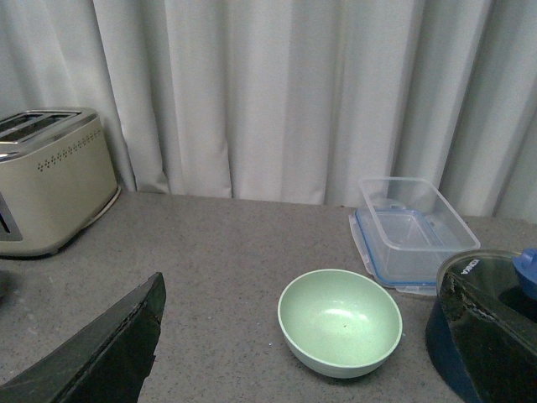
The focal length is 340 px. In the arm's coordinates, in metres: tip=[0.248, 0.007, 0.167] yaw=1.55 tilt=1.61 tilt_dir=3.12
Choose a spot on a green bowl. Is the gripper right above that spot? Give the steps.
Green bowl: at (340, 321)
Where the gripper would land: below the image
Gap right in the image ~ 0.073 m
Gap up in the image ~ 0.224 m
Image right, in the arm's axes = (cos(yaw), sin(yaw)) = (cos(1.55), sin(1.55)) = (0.021, 1.000)
Image up, in the arm's axes = (-sin(yaw), cos(yaw)) = (-1.000, 0.021)
Move = gap right * image right + gap up * image up = 0.073 * (0.021, 1.000) + 0.224 * (-1.000, 0.021) = (-0.222, 0.078) m
Target = tip + move = (0.248, 0.007) + (-0.222, 0.078) = (0.026, 0.085) m
Distance to move = sqrt((-0.222)**2 + 0.078**2) = 0.235 m
Lined up (within 0.02 m)? 0.235 >= 0.02, so no
